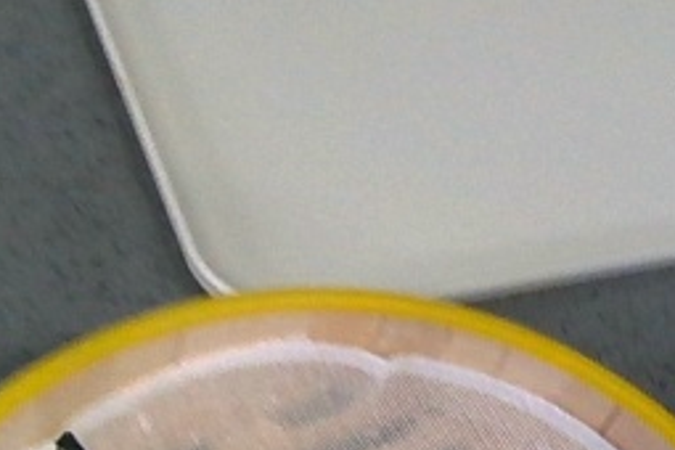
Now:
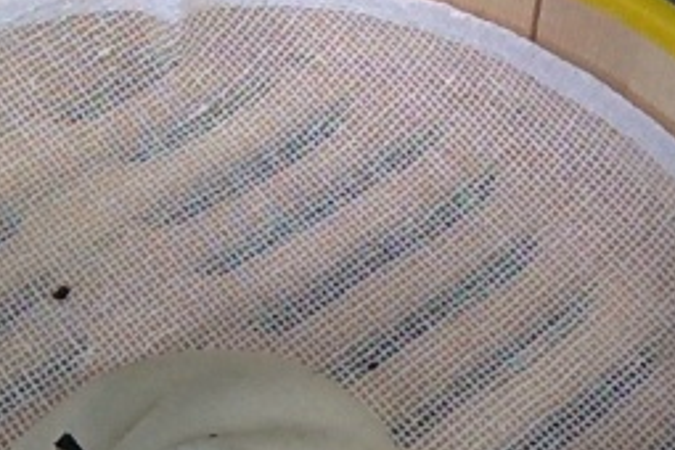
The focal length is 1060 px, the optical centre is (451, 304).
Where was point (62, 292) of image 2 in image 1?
out of view
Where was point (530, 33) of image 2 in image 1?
[601, 431]
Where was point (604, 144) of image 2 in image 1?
out of view
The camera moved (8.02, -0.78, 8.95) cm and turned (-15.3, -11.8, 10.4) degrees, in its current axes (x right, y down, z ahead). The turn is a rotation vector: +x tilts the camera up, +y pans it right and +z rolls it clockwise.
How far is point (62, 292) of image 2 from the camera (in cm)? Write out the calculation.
Same point in image 1: out of view, so can't triangulate
Estimated depth ≈ 16.9 cm
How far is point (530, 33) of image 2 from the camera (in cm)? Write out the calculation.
Same point in image 1: (601, 431)
Lens distortion: small
Corrected for the turn = (601, 431) rotated by (15.3, 11.8, -10.4) degrees = (831, 94)
Disparity in x = 831 − 530 = 301 px
Pixels from centre = 831 − 451 = 380 px
Depth = (focal length × move right − pixels from centre × move ahead) ÷ disparity = (1060 × 8.02 − 380 × 8.95) ÷ 301 = (8501.2 − 3401) ÷ 301 = 5100.2 ÷ 301 = 16.9 cm
